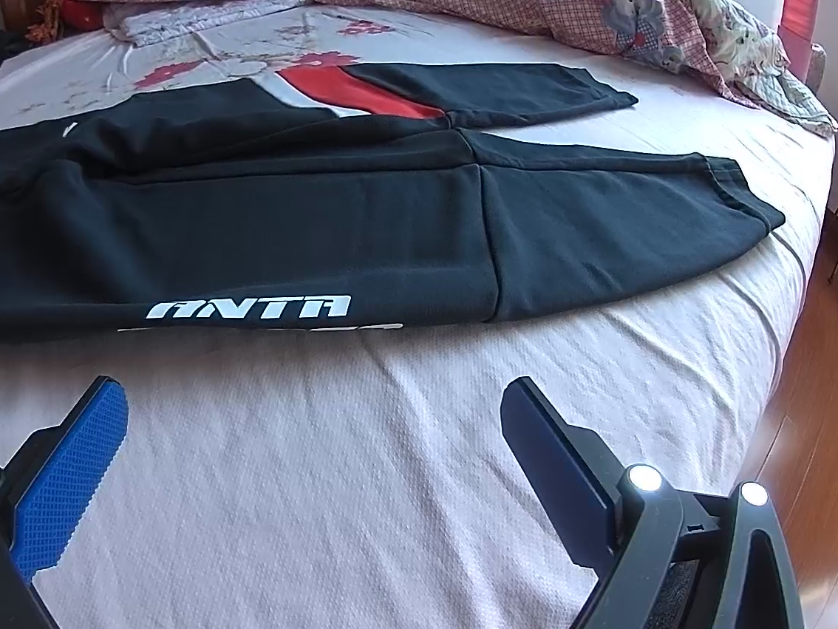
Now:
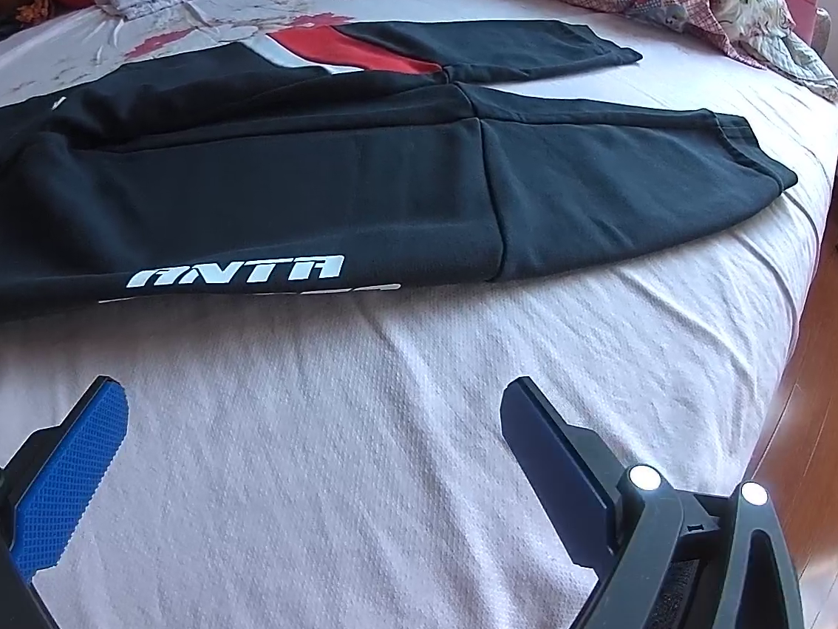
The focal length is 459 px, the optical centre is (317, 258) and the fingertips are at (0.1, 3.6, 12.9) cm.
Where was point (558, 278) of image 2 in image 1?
[549, 319]
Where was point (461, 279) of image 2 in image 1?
[459, 319]
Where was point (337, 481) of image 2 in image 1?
[341, 504]
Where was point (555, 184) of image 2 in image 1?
[549, 230]
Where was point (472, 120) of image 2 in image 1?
[472, 167]
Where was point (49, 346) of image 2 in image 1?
[65, 369]
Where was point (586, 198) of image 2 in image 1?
[578, 243]
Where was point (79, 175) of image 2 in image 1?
[93, 204]
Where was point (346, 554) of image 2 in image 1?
[350, 571]
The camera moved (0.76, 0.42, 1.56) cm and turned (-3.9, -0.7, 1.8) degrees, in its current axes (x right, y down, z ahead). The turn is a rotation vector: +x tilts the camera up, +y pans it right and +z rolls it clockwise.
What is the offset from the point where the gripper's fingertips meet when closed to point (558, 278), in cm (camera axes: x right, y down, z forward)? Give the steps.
Match in image 1: (549, 319)
Lens distortion: too large to triangulate
Estimated depth: about 22.0 cm
Right of the camera: about 12.8 cm
Down from the camera: about 1.0 cm
Offset = (right, down, depth) - fingertips = (12.8, 1.0, 22.0) - (0.1, 3.6, 12.9) = (12.7, -2.6, 9.1) cm
Between the fingers? no
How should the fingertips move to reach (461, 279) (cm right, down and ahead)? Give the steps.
Match in image 1: (459, 319)
Lens distortion: small
Corrected for the turn = (459, 319) rotated by (3.9, 0.7, -1.8) degrees = (466, 283)
Shift in x = 466 - 461 = 5 px, too small to triangulate
Estimated depth: about 21.3 cm
Right of the camera: about 6.9 cm
Down from the camera: about 1.0 cm
Offset = (right, down, depth) - fingertips = (6.9, 1.0, 21.3) - (0.1, 3.6, 12.9) = (6.8, -2.6, 8.4) cm
Between the fingers? no
